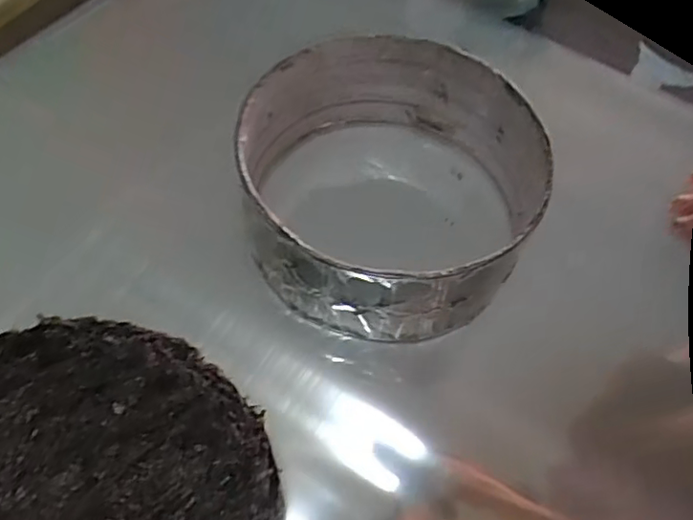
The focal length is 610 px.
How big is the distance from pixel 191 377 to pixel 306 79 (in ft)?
0.827

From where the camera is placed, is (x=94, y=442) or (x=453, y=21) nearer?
(x=94, y=442)

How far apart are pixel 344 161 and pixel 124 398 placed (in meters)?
0.315

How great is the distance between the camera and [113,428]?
297mm

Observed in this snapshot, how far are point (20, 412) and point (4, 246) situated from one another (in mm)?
303

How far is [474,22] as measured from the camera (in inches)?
24.74

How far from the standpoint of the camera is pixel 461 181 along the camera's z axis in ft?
1.678

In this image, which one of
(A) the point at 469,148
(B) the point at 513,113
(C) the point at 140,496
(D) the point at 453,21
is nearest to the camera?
(C) the point at 140,496

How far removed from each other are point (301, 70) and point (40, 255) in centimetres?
30.4

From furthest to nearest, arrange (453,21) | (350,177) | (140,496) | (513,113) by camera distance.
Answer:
(453,21) → (350,177) → (513,113) → (140,496)

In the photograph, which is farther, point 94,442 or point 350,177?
point 350,177

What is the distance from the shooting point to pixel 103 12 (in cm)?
73.4

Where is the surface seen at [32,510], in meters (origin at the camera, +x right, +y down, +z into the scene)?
(-0.144, 0.115, 0.278)

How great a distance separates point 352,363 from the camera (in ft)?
1.433

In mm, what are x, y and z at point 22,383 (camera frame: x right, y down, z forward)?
(-162, 62, 303)

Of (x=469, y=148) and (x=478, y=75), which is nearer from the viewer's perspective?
(x=478, y=75)

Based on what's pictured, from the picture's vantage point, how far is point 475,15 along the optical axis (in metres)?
0.622

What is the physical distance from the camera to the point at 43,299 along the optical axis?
0.580 m

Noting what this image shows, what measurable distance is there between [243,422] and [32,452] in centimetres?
10.1

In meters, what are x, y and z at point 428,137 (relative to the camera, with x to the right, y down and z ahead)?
(0.072, -0.108, 0.533)

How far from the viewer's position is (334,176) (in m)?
0.562

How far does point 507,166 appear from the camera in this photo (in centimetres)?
46.1

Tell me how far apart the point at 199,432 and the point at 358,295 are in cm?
12.1
